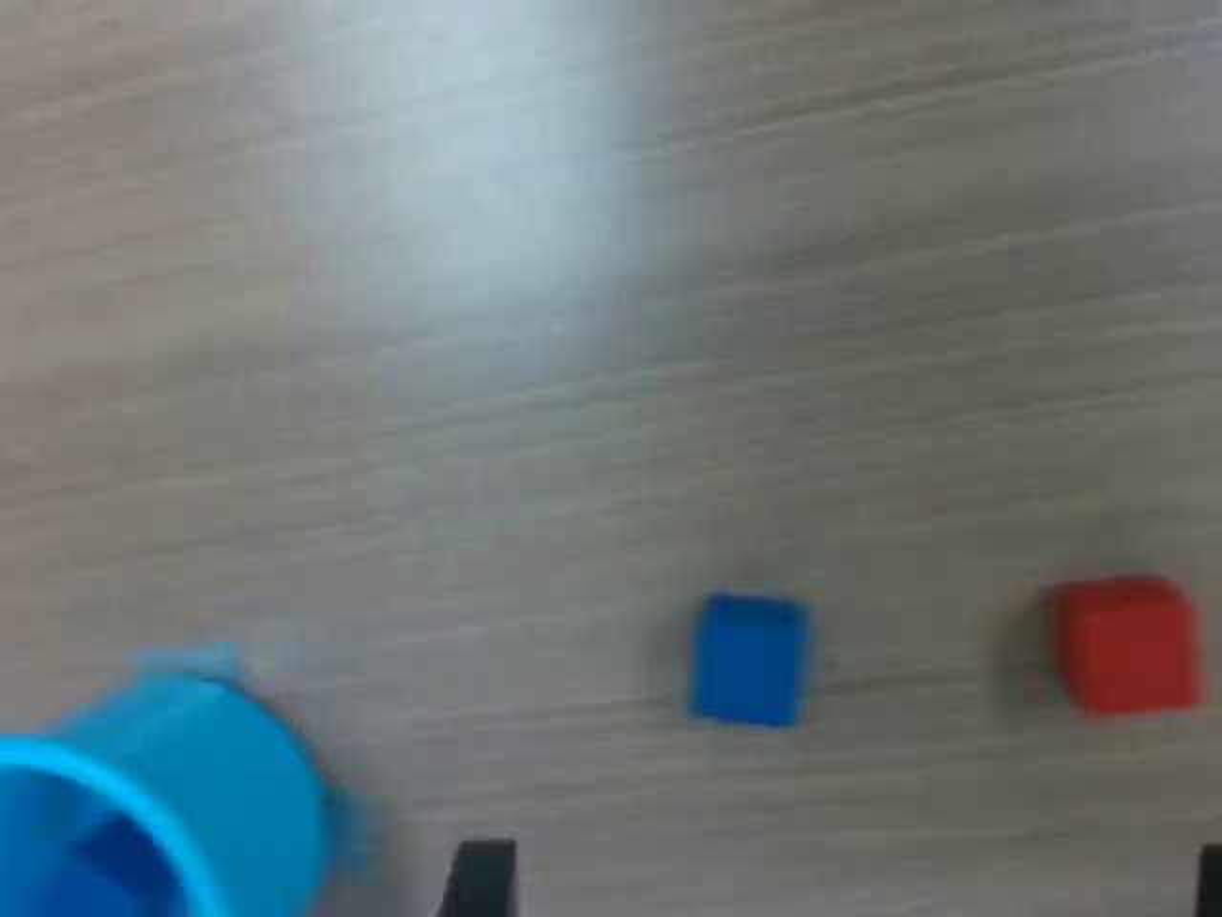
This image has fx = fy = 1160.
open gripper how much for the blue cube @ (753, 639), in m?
0.026 metres
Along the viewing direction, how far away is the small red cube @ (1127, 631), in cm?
26.5 centimetres
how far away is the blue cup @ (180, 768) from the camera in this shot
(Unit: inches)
10.6 inches
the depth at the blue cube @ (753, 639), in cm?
27.7 centimetres
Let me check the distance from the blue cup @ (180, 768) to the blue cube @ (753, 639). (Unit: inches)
5.3 inches
